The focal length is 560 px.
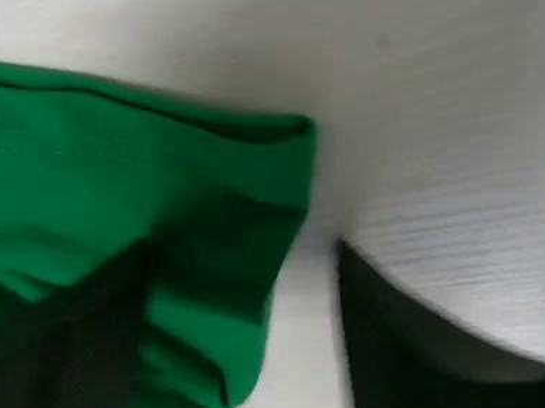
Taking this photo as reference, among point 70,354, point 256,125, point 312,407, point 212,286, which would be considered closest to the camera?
point 70,354

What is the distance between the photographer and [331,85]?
0.104 metres

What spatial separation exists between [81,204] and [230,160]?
1.55 inches

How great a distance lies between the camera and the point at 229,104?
0.365ft

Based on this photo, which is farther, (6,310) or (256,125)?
(6,310)

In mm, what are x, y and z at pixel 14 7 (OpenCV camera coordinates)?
(-48, -36, 100)

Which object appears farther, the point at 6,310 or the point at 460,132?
the point at 6,310

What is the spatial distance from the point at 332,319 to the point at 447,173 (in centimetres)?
7.0

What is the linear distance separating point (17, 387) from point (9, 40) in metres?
0.069

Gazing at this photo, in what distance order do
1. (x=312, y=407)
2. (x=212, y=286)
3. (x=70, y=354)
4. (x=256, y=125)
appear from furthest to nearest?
1. (x=312, y=407)
2. (x=212, y=286)
3. (x=256, y=125)
4. (x=70, y=354)

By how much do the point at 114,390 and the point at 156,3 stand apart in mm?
77

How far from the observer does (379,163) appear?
0.387 ft

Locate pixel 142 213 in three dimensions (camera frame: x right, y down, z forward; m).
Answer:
(-0.030, 0.002, 0.128)

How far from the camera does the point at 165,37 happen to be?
3.97 inches

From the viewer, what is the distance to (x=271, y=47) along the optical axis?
99mm

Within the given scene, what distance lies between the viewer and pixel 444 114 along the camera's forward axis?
0.106 m

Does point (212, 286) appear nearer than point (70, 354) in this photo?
No

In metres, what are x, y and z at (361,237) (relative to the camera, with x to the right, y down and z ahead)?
(0.022, 0.008, 0.138)

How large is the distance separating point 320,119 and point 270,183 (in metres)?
0.018

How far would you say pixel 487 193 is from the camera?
0.394 ft

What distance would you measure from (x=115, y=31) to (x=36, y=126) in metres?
0.030

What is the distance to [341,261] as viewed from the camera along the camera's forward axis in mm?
139

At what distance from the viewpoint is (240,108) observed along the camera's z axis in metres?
0.112
